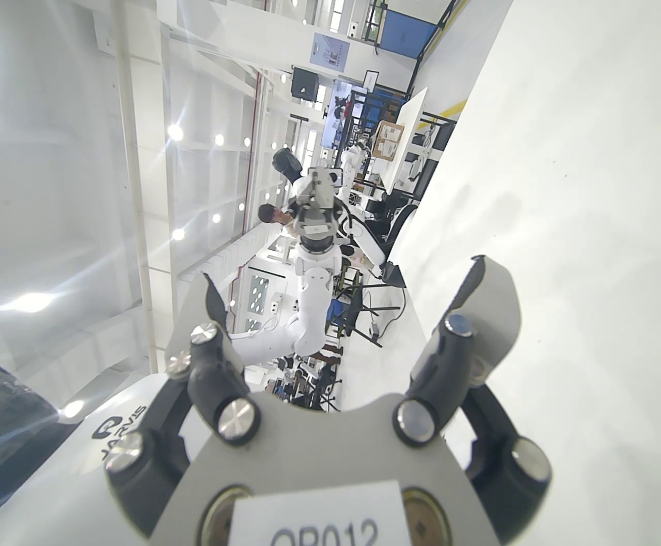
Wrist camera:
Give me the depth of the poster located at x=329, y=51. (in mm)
3936
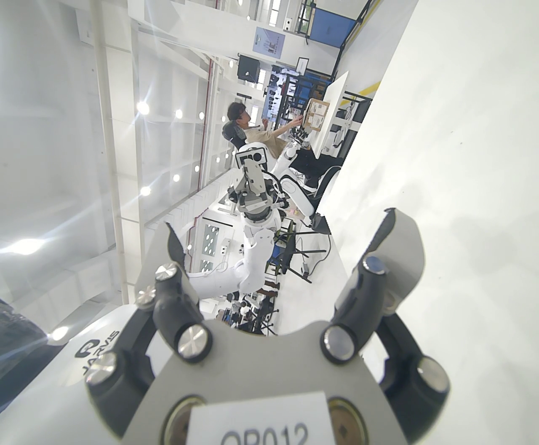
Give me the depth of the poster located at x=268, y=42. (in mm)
3901
